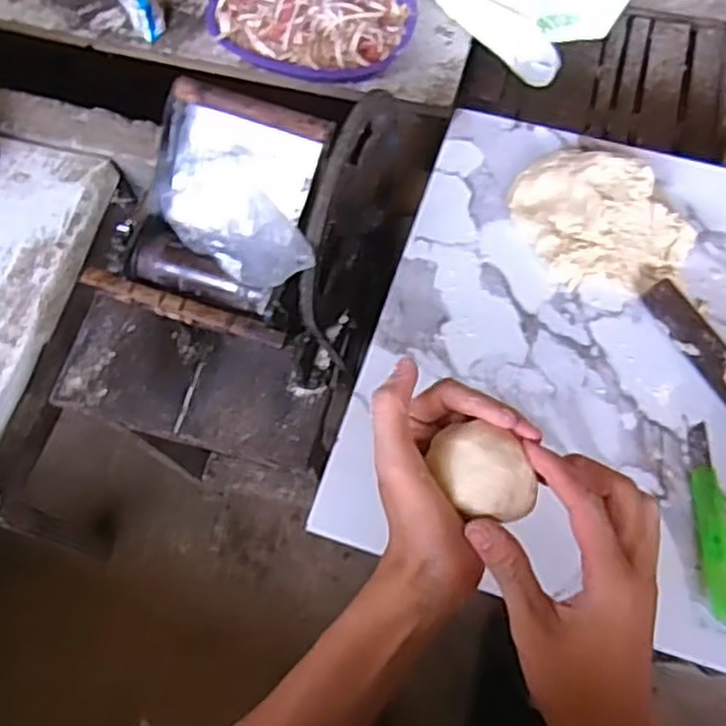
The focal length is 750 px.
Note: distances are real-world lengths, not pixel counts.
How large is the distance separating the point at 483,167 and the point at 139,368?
51.2 cm

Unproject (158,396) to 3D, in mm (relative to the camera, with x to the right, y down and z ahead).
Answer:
(-266, 42, 982)

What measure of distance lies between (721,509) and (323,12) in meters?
0.827

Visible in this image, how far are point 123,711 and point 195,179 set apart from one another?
1.036 metres

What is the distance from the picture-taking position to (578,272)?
74.2 centimetres

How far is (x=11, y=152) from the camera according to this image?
1143 mm

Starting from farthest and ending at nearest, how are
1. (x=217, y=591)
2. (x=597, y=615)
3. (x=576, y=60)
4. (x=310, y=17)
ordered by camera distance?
(x=217, y=591), (x=576, y=60), (x=310, y=17), (x=597, y=615)

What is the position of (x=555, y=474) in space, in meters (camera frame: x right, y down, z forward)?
(0.099, 0.057, 0.385)

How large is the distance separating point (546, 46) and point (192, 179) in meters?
0.587

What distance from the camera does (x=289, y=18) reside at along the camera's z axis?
1075 millimetres

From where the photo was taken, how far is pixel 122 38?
3.853 ft

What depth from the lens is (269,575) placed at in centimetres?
147.7

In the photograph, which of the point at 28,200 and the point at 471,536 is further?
the point at 28,200

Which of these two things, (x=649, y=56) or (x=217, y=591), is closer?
(x=649, y=56)

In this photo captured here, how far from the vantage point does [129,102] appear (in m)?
1.511

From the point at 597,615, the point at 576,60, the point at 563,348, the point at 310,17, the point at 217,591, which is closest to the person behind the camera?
the point at 597,615

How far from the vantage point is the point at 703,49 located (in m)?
1.322

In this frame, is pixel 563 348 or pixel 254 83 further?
pixel 254 83

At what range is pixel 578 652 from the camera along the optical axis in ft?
1.207

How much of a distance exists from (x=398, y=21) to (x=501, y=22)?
0.501 feet

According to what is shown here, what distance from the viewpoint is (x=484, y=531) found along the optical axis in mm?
385

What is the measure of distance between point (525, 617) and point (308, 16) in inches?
37.09

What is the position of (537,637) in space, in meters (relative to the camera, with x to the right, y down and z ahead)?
(0.087, 0.136, 0.373)
